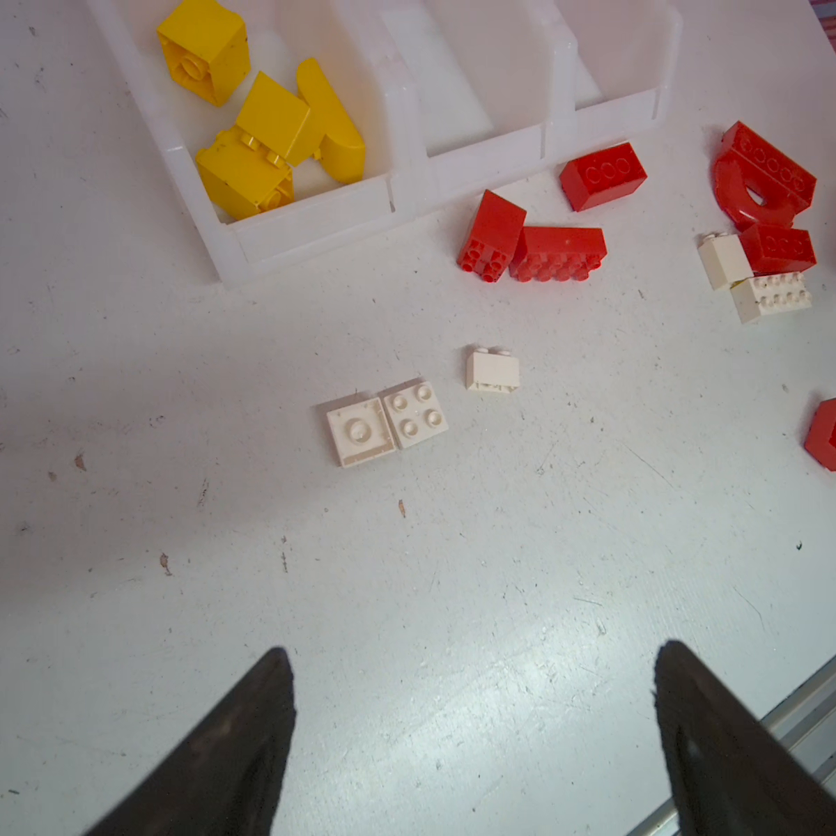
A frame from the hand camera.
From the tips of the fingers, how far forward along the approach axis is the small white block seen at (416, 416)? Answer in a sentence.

The forward offset of the small white block seen at (416, 416) from the gripper's fingertips along the tool axis is 19.4 centimeters.

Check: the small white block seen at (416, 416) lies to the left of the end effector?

Yes

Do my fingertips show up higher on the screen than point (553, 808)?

Yes.

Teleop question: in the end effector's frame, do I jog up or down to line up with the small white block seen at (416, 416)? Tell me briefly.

Move down.

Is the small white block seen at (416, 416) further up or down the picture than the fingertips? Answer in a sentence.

The small white block seen at (416, 416) is further up in the picture.

